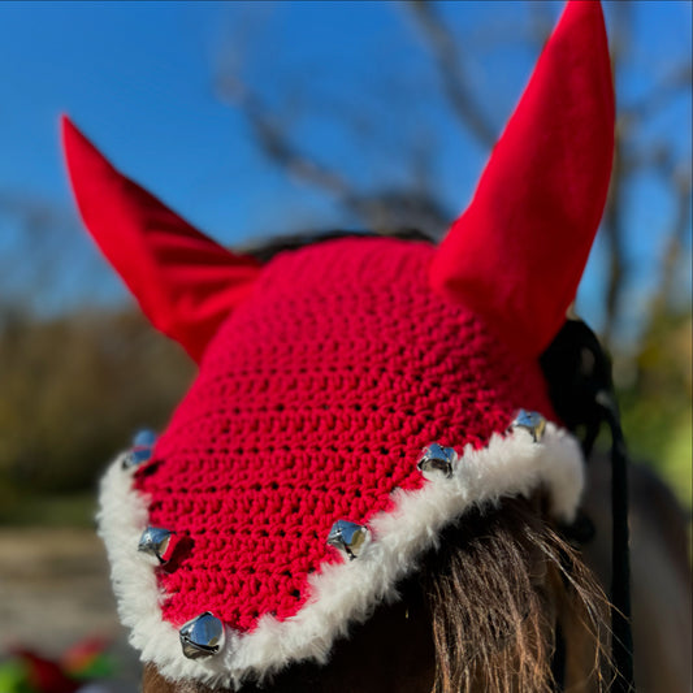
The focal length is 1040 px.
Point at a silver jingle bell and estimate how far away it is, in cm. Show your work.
Position in the image: (202, 636)
Opposite edges: (183, 653), (219, 620)
Size in the image = √((219 - 183)² + (653 - 620)²) = 49 px
True size ≈ 2.0 cm
Depth = focal length · true size / size in the image = 1040 · 2.0 / 49 = 42.4 cm
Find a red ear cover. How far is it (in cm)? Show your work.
Position in the image: (156, 250)
Opposite edges: (63, 120), (221, 320)
Size in the image = √((221 - 63)² + (320 - 120)²) = 255 px
True size ≈ 14.8 cm
Depth = focal length · true size / size in the image = 1040 · 14.8 / 255 = 60.4 cm
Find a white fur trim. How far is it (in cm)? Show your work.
Position in the image: (339, 579)
Opposite edges: (129, 626), (581, 470)
Size in the image = √((581 - 129)² + (626 - 470)²) = 478 px
True size ≈ 21.1 cm
Depth = focal length · true size / size in the image = 1040 · 21.1 / 478 = 45.9 cm
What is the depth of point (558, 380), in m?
0.613
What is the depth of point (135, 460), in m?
0.536
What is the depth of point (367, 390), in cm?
48.7
